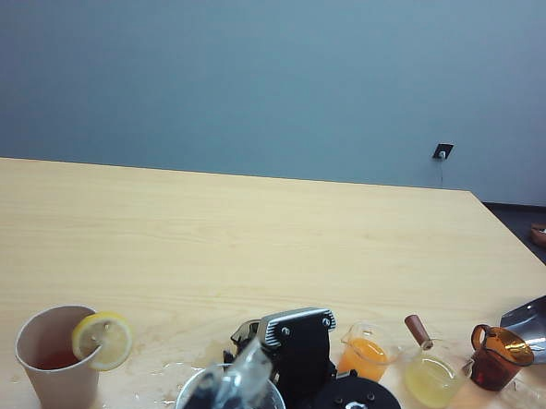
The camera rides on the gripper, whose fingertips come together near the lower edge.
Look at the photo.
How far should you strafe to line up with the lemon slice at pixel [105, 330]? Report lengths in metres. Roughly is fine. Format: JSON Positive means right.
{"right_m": -0.13}
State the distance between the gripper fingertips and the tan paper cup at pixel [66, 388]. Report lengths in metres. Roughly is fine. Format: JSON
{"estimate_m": 0.34}
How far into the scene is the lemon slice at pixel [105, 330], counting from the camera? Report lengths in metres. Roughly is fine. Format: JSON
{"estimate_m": 0.38}
